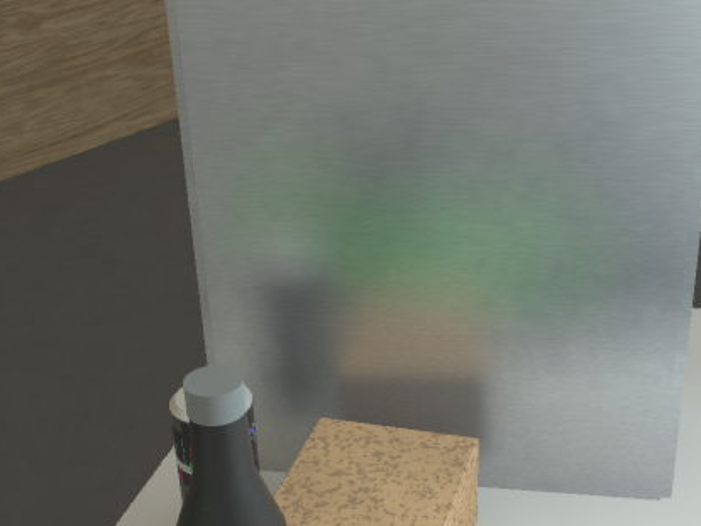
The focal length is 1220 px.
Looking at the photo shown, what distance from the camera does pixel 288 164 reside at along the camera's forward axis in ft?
2.657

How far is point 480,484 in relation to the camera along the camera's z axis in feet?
2.933

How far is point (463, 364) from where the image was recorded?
0.852 m

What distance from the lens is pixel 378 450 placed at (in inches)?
32.21

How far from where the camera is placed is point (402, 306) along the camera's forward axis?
2.758 feet

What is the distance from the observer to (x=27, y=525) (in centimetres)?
212.8
